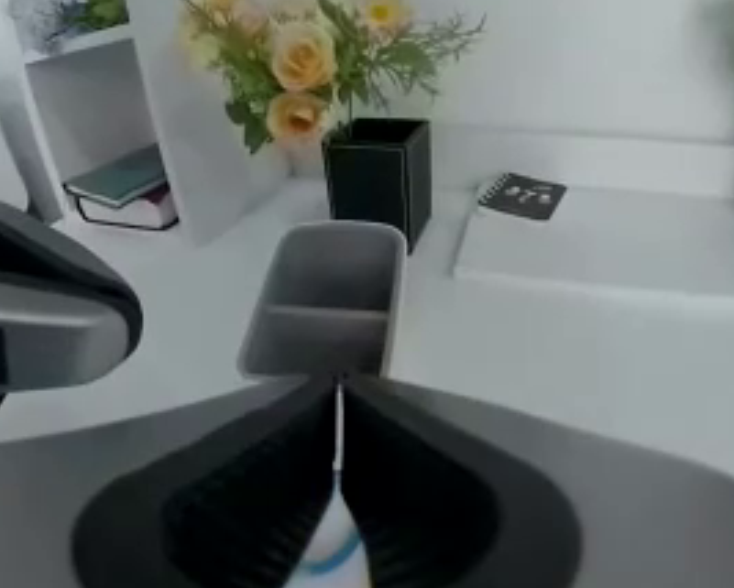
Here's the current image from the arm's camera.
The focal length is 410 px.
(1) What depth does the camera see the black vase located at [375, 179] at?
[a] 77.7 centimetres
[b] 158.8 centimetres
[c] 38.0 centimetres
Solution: c
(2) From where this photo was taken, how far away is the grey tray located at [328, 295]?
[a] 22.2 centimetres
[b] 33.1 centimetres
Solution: b
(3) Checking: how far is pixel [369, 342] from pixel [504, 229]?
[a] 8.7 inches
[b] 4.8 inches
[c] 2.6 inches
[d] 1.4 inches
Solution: a
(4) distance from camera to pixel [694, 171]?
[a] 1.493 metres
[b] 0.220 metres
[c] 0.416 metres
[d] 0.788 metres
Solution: c
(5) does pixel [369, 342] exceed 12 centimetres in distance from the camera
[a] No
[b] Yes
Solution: b
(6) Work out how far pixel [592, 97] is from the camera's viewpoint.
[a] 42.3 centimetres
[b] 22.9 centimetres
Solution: a
